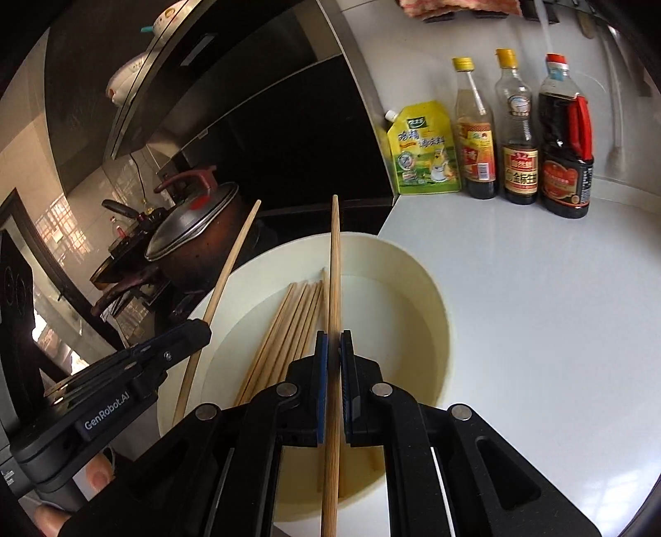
Question: Taking 0.3 metres as the threshold, is the spot at (290, 469) beyond it from the camera?
[A] Yes
[B] No
Answer: [B]

Question: What depth does the camera see the spot at (238, 290) at?
[A] 0.549 metres
[B] 0.948 metres
[C] 0.319 metres
Answer: [C]

Question: Please compare the spot at (367, 96) and the spot at (338, 298) and say which is nearer to the camera.
[A] the spot at (367, 96)
[B] the spot at (338, 298)
Answer: [B]

Question: How far does the spot at (313, 122) lie from the point of view of this shot?
[A] 0.149 metres
[B] 0.246 metres
[C] 0.405 metres
Answer: [C]

Question: Estimate the camera's range to the spot at (157, 162).
[A] 0.373 metres
[B] 0.733 metres
Answer: [B]

